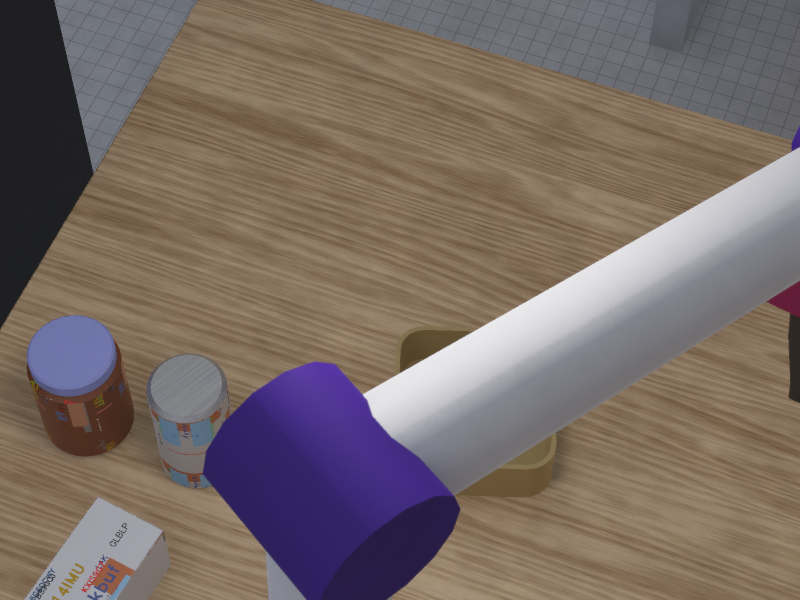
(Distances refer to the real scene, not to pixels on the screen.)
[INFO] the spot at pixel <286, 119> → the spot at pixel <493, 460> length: 0.95 m
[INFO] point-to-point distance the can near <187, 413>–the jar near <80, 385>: 0.09 m
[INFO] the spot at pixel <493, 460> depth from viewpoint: 0.88 m
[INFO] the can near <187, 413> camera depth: 1.46 m
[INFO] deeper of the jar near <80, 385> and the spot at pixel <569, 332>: The jar near <80, 385>
